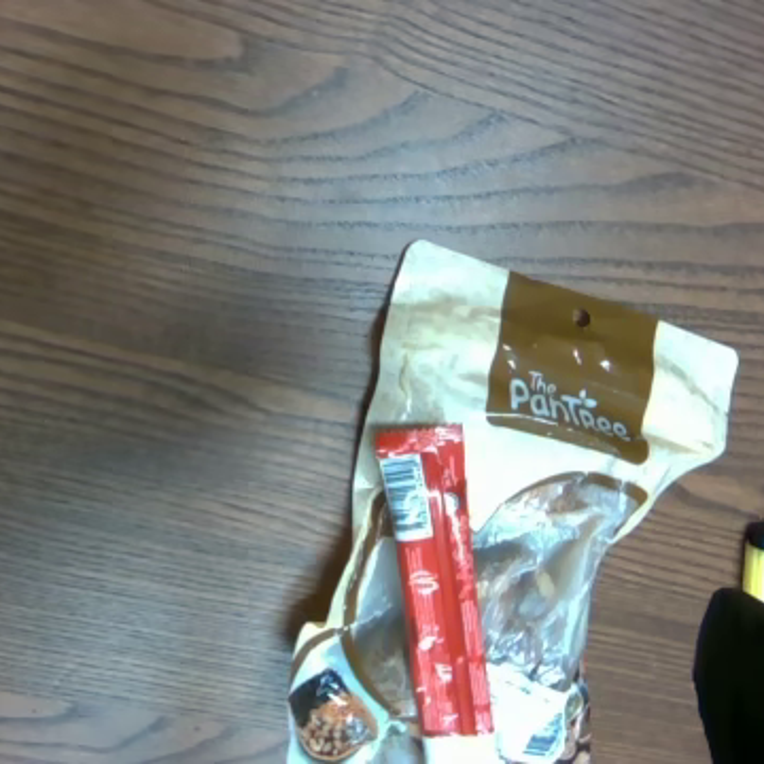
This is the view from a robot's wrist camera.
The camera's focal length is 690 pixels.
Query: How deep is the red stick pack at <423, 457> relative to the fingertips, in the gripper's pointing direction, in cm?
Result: About 15.2 cm, forward only.
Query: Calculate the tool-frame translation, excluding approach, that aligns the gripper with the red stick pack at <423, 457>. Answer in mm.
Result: You'd move 40 mm to the right and 67 mm down.
